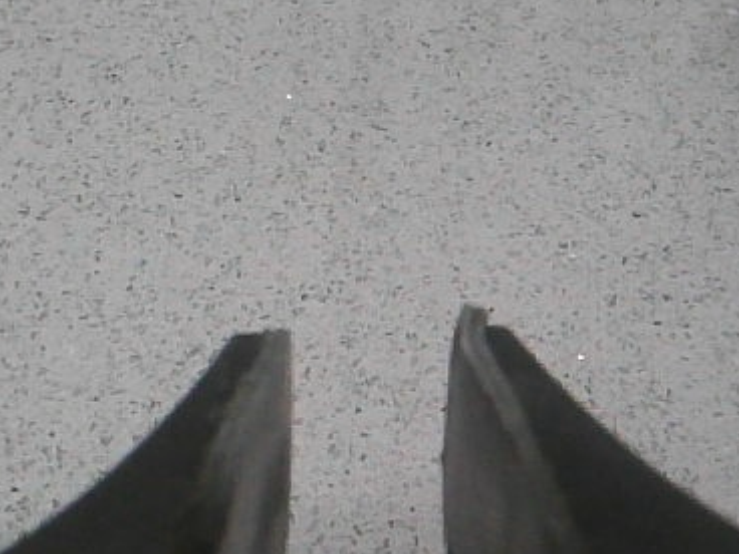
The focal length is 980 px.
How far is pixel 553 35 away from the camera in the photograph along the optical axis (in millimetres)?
401

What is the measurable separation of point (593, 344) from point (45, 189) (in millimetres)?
195

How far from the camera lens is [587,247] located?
347 mm

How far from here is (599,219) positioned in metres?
0.354

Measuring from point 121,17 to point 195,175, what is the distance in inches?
3.45

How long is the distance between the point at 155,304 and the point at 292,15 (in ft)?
0.467

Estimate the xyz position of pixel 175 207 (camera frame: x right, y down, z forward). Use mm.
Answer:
(-68, -24, 345)

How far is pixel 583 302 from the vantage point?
0.336m

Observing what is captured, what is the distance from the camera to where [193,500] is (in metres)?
0.080

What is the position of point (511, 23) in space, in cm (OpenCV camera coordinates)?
(5.9, -10.6, 40.3)

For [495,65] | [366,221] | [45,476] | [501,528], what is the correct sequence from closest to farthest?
[501,528], [45,476], [366,221], [495,65]

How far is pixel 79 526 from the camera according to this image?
0.077 m

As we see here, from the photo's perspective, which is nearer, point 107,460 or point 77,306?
point 107,460

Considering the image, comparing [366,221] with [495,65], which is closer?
[366,221]

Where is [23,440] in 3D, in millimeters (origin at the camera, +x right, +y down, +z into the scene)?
(-102, 48, 300)

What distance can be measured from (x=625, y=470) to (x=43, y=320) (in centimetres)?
26.6

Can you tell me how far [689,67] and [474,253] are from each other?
132 millimetres

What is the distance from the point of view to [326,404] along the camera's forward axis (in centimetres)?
31.1

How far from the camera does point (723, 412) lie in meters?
0.319

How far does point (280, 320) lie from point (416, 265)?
51 millimetres

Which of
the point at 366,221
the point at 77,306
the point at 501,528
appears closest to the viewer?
the point at 501,528

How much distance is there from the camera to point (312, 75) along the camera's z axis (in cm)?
38.2

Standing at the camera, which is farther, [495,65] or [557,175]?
[495,65]
